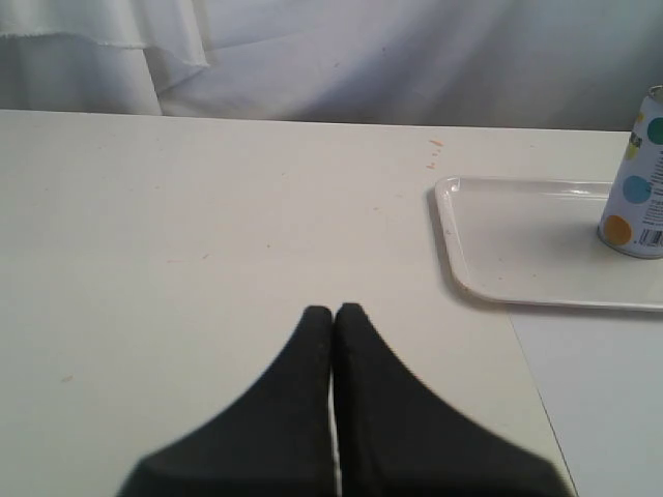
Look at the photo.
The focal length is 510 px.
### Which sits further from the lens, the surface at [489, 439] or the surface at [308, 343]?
the surface at [308, 343]

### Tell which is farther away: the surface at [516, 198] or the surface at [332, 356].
the surface at [516, 198]

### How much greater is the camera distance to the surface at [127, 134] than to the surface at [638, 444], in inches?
approximately 14.9 inches

